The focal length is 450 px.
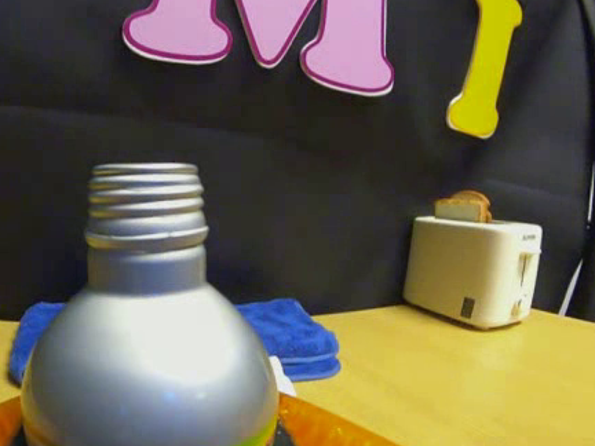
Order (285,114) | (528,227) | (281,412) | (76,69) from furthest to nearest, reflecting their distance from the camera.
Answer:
(528,227) → (285,114) → (76,69) → (281,412)

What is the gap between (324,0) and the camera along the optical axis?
36.5 centimetres

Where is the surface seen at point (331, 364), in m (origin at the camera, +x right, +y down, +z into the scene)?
(0.034, 0.131, 0.351)

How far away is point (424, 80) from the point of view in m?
0.477

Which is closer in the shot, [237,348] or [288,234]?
[237,348]

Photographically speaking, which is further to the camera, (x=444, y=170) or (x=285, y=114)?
(x=444, y=170)

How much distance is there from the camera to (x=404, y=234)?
546mm

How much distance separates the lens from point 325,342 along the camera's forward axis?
1.209 ft

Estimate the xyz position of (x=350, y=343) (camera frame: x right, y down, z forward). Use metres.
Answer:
(0.059, 0.135, 0.428)

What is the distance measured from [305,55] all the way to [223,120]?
0.104 m

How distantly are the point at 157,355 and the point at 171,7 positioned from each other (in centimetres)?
31.6

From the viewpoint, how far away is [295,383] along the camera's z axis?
1.068 feet

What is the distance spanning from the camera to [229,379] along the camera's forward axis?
8.7 centimetres

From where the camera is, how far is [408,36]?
0.442 m

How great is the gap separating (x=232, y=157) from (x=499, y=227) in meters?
0.310

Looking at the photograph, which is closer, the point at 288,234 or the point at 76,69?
the point at 76,69

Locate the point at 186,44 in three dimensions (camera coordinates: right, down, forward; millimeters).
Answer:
(-80, -161, 315)

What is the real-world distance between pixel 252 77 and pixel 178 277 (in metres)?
0.309

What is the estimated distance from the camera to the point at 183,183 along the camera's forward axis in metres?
0.091

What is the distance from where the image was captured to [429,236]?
0.545 meters

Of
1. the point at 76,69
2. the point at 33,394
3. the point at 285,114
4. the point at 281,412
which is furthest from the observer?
the point at 285,114

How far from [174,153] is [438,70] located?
341 mm

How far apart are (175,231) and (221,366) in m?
0.034
